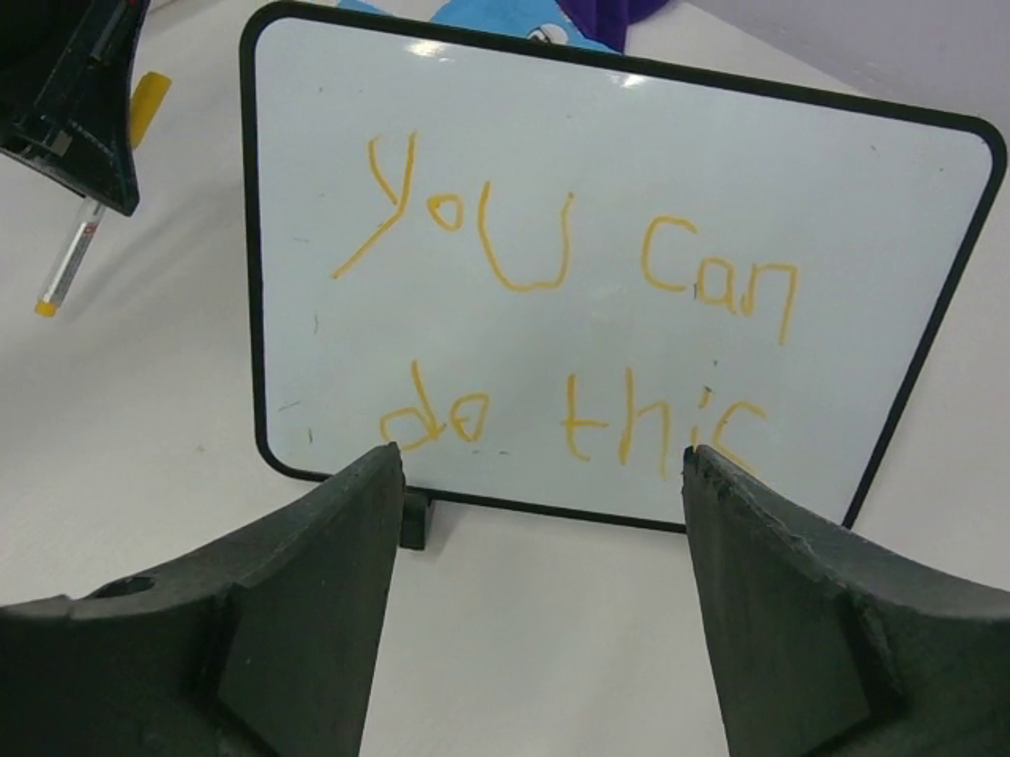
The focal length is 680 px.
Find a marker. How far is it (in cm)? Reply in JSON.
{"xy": [57, 290], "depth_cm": 36.0}
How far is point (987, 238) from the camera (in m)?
0.524
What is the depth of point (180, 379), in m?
0.374
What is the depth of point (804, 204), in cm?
27.3
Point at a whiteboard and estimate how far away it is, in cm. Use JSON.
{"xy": [609, 259], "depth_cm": 28.5}
